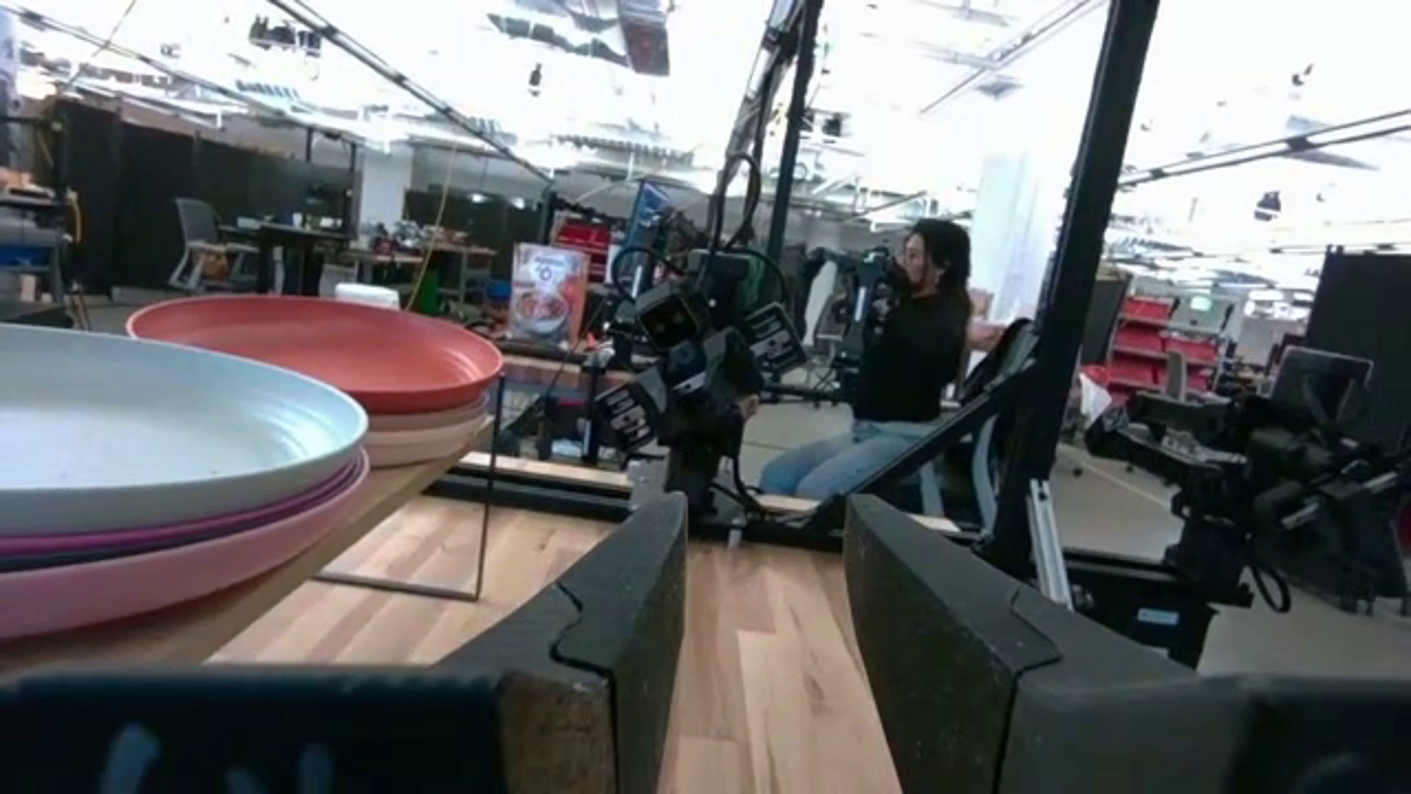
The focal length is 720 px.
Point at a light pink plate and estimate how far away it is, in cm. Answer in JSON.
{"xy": [71, 596], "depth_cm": 17.4}
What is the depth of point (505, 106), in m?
4.361
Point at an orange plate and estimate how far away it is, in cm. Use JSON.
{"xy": [408, 362], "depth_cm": 47.6}
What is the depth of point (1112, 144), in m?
0.735
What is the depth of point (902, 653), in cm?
8.3
